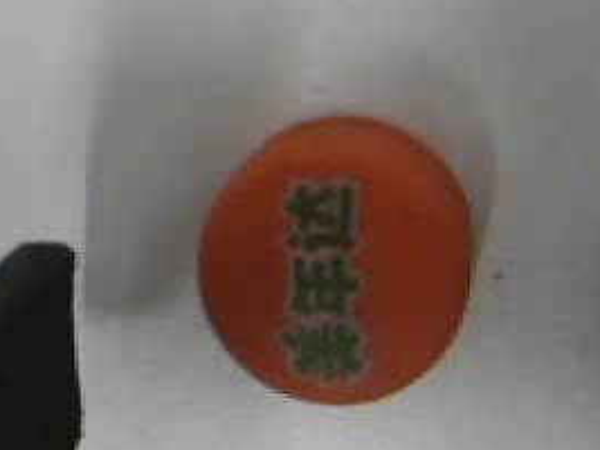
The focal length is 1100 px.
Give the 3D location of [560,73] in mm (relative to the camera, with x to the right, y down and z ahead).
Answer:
(27, -16, 114)

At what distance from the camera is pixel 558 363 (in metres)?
0.12

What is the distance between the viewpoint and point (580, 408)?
0.411 ft

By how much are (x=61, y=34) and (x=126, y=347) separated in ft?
0.12

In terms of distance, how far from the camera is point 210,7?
11.9 centimetres

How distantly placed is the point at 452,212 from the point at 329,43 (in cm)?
2.5

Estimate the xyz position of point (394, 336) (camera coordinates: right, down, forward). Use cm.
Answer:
(0.9, 1.0, 10.6)

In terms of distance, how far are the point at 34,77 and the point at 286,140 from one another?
1.39 inches

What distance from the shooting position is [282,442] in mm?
134

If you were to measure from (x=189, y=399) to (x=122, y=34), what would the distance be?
4.4 centimetres

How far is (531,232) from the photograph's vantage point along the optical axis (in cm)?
12.0

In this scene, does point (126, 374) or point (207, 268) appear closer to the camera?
point (207, 268)

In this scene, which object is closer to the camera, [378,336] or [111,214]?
[378,336]

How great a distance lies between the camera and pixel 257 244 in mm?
106

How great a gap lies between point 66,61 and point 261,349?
4.1 centimetres

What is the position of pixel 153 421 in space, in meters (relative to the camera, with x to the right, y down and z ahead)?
(-0.017, 0.023, 0.137)

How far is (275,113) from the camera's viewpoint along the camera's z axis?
12.1 cm

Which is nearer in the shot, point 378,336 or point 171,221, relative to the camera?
point 378,336

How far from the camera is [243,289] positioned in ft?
0.35

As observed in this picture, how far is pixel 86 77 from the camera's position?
124 mm

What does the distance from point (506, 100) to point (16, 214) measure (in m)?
0.06
